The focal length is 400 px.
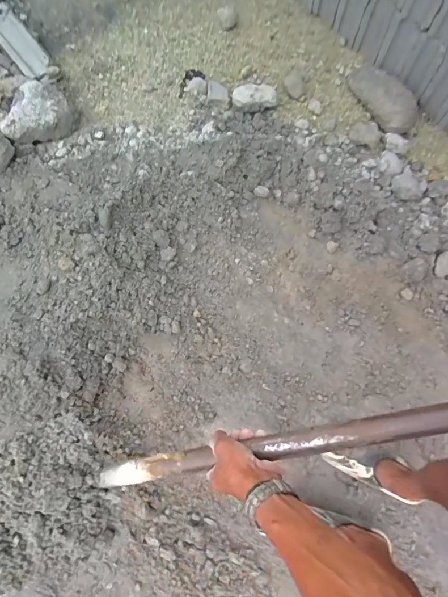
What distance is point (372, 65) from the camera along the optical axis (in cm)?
128.2

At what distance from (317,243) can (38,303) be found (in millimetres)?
804

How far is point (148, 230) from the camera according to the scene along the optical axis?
115.1 centimetres

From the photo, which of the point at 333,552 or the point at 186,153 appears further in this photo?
the point at 186,153

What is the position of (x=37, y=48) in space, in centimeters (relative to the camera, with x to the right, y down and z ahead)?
(-61.4, -82.3, 132.0)

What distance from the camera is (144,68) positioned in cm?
133.3

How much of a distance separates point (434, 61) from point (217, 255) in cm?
85.0

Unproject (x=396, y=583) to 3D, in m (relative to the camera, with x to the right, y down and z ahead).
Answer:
(0.137, 0.226, 0.312)

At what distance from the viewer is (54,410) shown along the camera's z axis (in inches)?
39.60

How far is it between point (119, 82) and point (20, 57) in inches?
13.25

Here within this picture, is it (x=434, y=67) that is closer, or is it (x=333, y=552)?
(x=333, y=552)

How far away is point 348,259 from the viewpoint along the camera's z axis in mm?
1175

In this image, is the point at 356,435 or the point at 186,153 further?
the point at 186,153

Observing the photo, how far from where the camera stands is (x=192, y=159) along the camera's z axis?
1.21 metres

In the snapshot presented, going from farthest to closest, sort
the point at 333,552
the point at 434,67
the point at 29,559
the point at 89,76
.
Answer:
the point at 89,76 > the point at 434,67 > the point at 29,559 > the point at 333,552

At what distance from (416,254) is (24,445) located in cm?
107.2

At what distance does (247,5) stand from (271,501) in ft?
5.10

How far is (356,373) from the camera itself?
108.9cm

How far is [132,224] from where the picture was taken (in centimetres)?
113.3

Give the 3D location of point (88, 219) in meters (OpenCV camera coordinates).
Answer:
(-0.369, -0.216, 1.086)

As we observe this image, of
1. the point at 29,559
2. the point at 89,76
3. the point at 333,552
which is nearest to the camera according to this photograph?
the point at 333,552

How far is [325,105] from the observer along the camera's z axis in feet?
4.29

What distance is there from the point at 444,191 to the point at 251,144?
2.013ft
